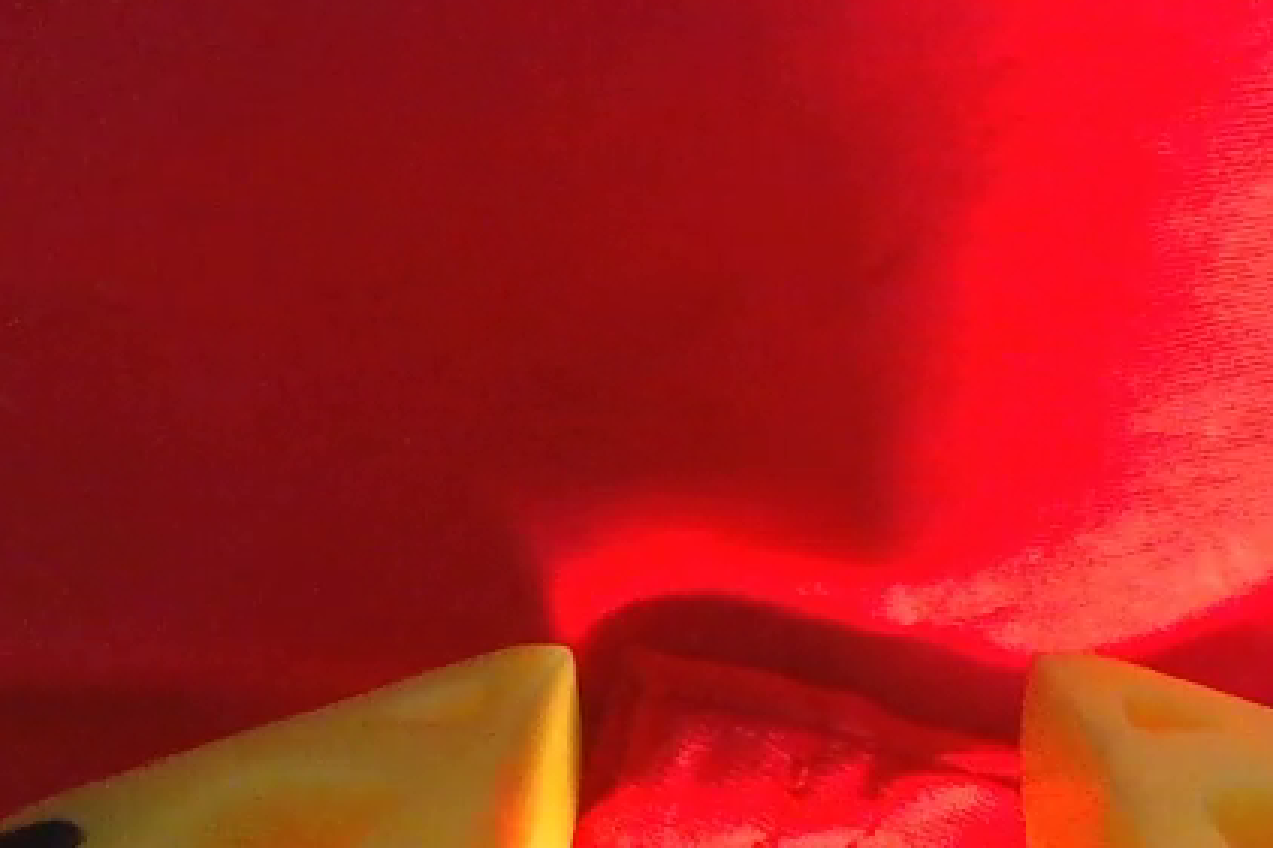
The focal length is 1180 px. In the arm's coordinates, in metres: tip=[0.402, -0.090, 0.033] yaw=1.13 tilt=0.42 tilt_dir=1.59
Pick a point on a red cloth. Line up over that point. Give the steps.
Red cloth: pixel (815, 236)
Spot straight below the gripper: (737, 608)
Offset right in the image ≈ 0.007 m
Offset up in the image ≈ 0.034 m
Image right, in the arm's axes = (cos(yaw), sin(yaw)) = (cos(1.13), sin(1.13)) = (0.427, 0.904)
Image up, in the arm's axes = (-sin(yaw), cos(yaw)) = (-0.904, 0.427)
Move = offset right × image right + offset up × image up = 0.007 × (0.427, 0.904) + 0.034 × (-0.904, 0.427) = (-0.028, 0.021) m
Goal = tip + move = (0.402, -0.090) + (-0.028, 0.021) = (0.374, -0.069) m
Length of the move = √((-0.028)² + 0.021²) = 0.035 m
Lined up before moving (within 0.02 m)? 0.035 ≥ 0.02, so no
